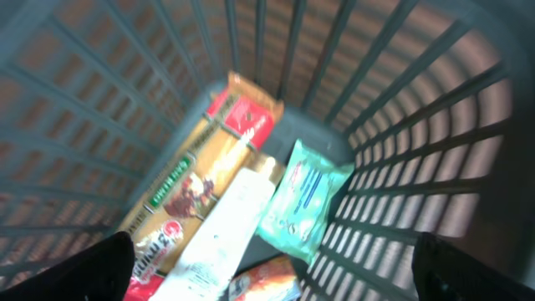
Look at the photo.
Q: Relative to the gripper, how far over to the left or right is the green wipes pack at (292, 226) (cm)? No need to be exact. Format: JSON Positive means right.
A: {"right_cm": 3}
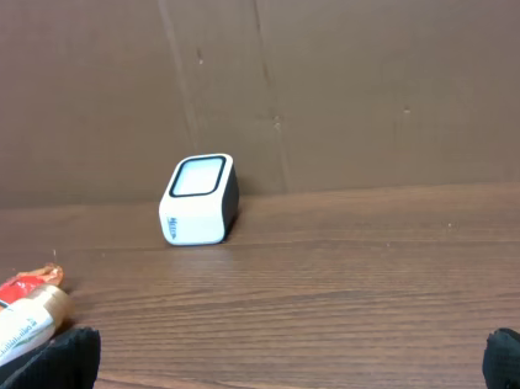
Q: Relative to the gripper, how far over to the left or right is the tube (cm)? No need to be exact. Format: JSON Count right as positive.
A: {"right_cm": -26}
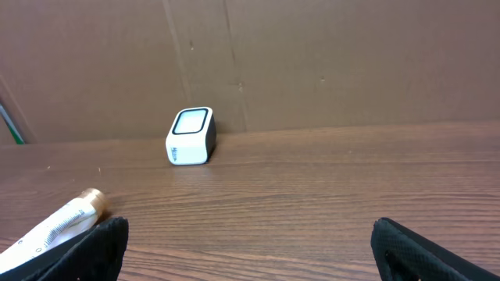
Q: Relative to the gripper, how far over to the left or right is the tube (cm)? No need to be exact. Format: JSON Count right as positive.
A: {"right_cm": -25}
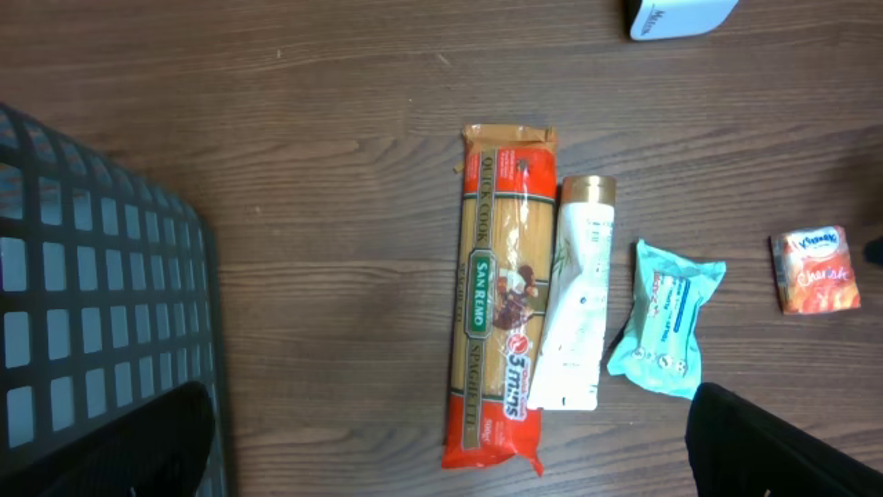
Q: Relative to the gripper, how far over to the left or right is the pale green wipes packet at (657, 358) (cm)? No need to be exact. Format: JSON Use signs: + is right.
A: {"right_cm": 19}
